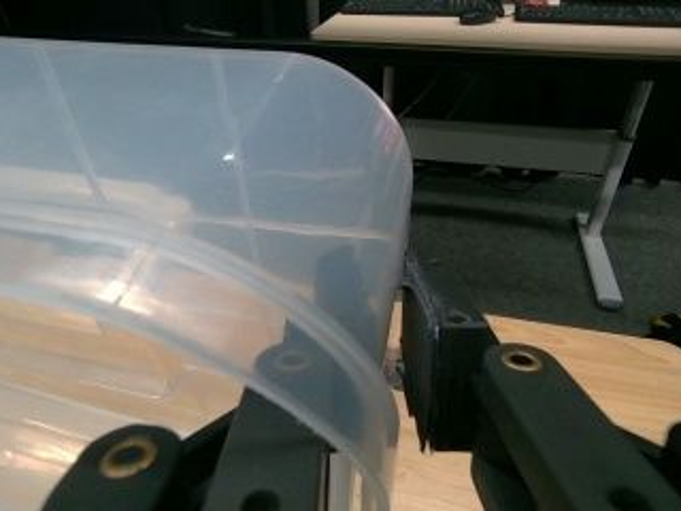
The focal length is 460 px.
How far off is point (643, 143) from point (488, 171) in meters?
0.605

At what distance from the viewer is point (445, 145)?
1.604m

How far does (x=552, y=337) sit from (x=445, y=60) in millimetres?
769

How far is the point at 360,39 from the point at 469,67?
0.247 meters

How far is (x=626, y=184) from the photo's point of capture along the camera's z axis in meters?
1.970

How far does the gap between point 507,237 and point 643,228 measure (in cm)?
52.4

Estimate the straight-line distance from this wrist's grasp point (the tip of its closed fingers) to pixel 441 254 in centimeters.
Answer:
153.6

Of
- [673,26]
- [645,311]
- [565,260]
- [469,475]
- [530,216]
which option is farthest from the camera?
[530,216]

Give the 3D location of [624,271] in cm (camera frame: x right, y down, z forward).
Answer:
(94.3, 5.3, 152.3)

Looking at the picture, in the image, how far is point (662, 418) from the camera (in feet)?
1.167

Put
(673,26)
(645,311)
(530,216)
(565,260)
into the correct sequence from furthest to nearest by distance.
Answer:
(530,216), (565,260), (645,311), (673,26)

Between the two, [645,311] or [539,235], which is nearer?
[645,311]

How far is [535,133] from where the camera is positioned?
1517 mm

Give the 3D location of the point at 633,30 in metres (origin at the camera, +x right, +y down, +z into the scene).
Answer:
(0.660, -0.507, 1.032)

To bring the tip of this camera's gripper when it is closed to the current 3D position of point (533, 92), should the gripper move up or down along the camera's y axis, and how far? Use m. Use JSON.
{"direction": "up", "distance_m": 0.614}

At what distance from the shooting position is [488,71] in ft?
3.294

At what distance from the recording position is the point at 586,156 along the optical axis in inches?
60.14

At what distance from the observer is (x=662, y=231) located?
1.700 meters

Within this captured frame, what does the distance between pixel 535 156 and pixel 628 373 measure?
1.317m

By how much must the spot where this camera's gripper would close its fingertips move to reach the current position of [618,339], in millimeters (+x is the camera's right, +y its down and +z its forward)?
(247, 71, 312)

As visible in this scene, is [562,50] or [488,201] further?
[488,201]

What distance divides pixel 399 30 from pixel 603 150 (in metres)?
0.861

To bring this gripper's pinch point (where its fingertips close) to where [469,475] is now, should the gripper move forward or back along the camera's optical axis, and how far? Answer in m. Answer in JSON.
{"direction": "forward", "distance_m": 0.209}

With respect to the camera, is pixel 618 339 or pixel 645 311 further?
pixel 645 311

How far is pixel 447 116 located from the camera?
1.772 m

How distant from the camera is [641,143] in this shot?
1.845 meters

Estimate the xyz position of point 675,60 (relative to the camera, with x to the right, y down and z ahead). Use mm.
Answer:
(669, -389, 912)
